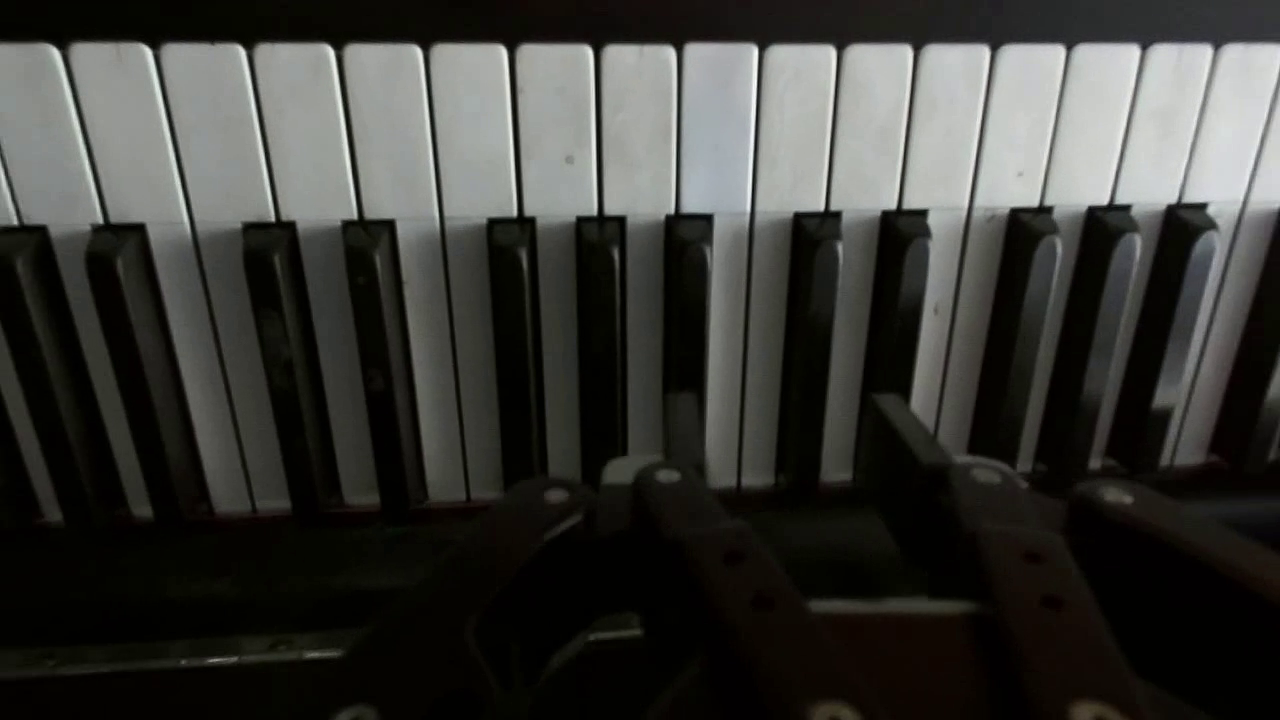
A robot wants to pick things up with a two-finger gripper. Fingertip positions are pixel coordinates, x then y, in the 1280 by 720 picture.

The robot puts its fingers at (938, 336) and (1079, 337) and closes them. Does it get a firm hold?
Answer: No

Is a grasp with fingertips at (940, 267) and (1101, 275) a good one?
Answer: No

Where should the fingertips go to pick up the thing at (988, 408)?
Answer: [[962, 352], [1048, 359]]

